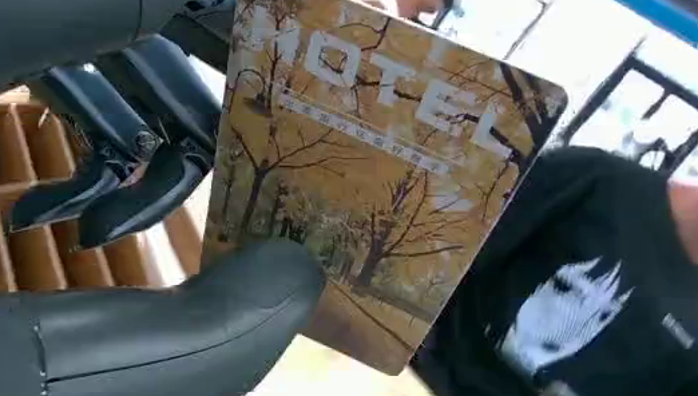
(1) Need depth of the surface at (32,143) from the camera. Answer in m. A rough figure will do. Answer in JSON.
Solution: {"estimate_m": 0.40}
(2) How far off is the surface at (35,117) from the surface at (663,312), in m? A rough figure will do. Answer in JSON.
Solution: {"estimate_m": 0.73}
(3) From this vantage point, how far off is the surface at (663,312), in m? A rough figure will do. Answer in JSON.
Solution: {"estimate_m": 0.74}
